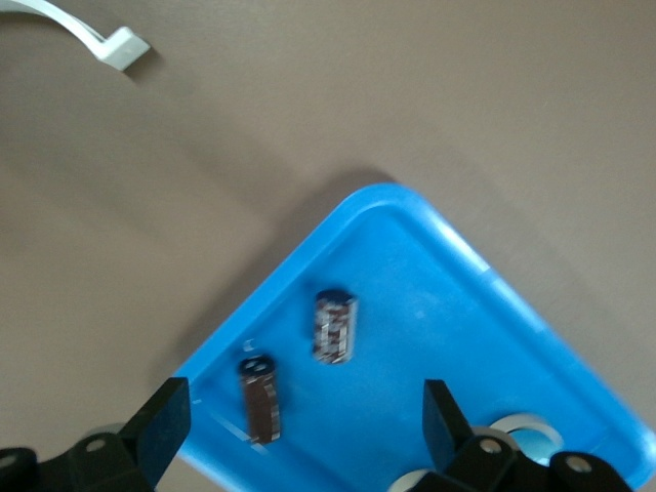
If this photo were rotated 180 degrees, would the white curved bracket end up to the right or left of the electrolytic capacitor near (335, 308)?
right
If the electrolytic capacitor is nudged a bit to the left in the camera view, does the horizontal gap between it and the white curved bracket shrink?
yes
Using top-left origin pixel coordinates, which of the white curved bracket or the electrolytic capacitor has the maximum vertical coordinate?
the electrolytic capacitor
